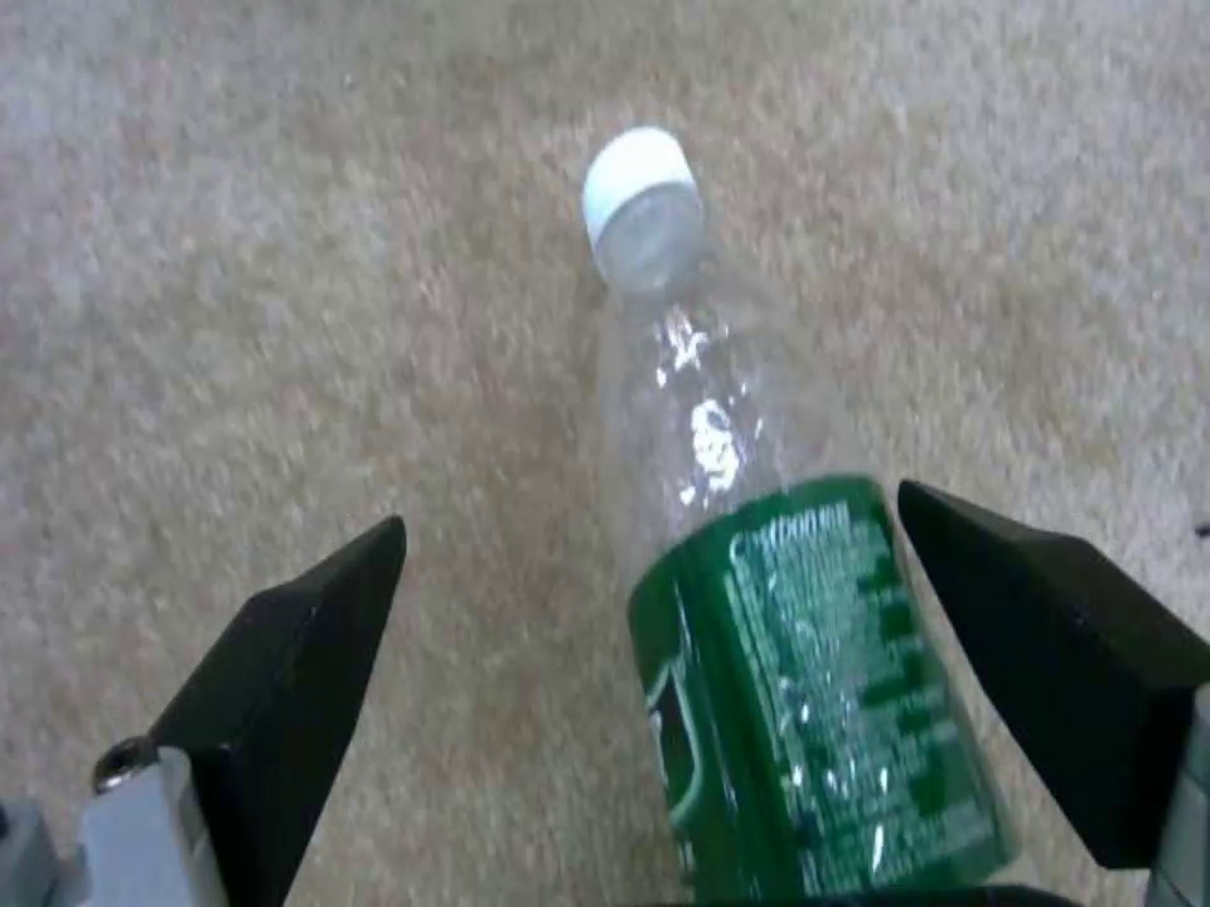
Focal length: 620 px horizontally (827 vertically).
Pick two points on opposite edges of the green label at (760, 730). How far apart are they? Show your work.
True span ≈ 5.1 cm
Opposite edges: (661, 768), (940, 663)
Span in the image = √((940 - 661)² + (768 - 663)²) = 298 px
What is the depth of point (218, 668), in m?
0.083
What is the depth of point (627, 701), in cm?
15.3
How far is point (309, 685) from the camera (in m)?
0.089
